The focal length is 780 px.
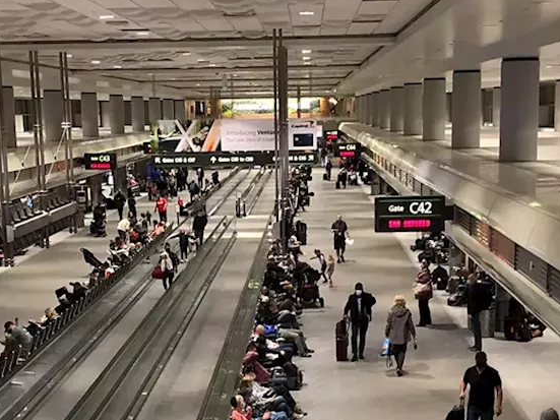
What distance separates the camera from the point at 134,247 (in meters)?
21.8

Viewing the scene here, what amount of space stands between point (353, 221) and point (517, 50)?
1577 centimetres

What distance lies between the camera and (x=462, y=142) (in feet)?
64.1

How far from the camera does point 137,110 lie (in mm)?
47253

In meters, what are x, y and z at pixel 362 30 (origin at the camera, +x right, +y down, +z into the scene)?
(1.63, -3.56, 15.25)

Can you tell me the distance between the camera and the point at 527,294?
31.0ft

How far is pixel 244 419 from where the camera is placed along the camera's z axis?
945 centimetres

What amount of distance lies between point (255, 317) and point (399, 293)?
5635 millimetres

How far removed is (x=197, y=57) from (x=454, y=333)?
10.2m

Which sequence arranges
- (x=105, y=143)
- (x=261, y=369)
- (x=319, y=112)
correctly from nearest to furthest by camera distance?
(x=261, y=369) < (x=105, y=143) < (x=319, y=112)

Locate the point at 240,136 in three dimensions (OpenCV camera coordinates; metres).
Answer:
(-0.83, -1.56, 16.63)

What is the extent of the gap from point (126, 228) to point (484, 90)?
2521 centimetres

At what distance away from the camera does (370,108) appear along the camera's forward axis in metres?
48.8

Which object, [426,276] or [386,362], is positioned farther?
[426,276]

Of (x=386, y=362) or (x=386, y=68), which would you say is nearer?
(x=386, y=362)

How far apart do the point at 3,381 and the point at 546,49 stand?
1142 centimetres

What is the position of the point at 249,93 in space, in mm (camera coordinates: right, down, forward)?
(-2131, -8341, 55632)

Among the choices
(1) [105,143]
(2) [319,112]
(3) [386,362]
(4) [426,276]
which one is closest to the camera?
(3) [386,362]

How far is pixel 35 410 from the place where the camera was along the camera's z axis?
1054 centimetres

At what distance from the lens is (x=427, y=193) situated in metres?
16.4

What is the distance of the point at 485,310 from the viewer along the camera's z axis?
14.5 m

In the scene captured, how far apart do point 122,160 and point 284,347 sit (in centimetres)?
1572

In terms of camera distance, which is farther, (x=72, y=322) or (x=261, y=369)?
(x=72, y=322)
